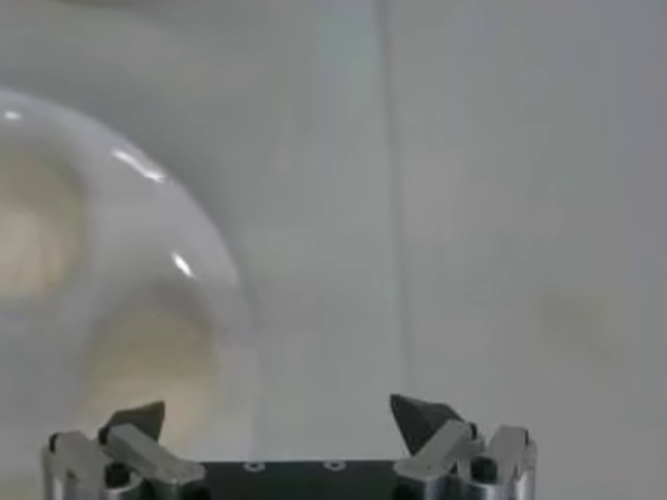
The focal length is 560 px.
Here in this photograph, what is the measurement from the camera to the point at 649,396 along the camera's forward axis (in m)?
0.378

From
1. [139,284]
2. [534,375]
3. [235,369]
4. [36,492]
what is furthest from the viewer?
[534,375]

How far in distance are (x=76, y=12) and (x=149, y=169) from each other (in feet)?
0.374

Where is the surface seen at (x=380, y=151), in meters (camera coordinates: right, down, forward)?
(0.042, -0.093, 0.545)

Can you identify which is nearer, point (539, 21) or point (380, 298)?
point (539, 21)

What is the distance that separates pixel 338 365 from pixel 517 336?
0.139m

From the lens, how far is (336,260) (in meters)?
0.480

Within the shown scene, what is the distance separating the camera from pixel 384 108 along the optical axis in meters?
0.553

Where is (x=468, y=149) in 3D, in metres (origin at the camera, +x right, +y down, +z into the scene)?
(0.110, -0.083, 0.489)

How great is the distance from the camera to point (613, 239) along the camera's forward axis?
0.404 m

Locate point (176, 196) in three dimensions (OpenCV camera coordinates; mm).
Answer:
(-103, -35, 355)

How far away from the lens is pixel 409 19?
0.544 meters

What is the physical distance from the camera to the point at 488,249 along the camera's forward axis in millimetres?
466

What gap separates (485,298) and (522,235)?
56 millimetres

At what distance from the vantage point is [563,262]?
425 mm

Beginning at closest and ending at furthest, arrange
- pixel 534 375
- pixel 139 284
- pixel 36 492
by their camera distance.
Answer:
1. pixel 36 492
2. pixel 139 284
3. pixel 534 375

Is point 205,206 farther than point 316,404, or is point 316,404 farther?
point 316,404

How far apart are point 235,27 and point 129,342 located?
26.4cm

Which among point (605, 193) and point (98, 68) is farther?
point (605, 193)

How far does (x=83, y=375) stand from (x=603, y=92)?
15.51 inches

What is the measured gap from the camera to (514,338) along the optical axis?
0.443m

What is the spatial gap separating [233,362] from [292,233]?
121 millimetres

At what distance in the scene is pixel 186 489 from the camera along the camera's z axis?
0.140 meters
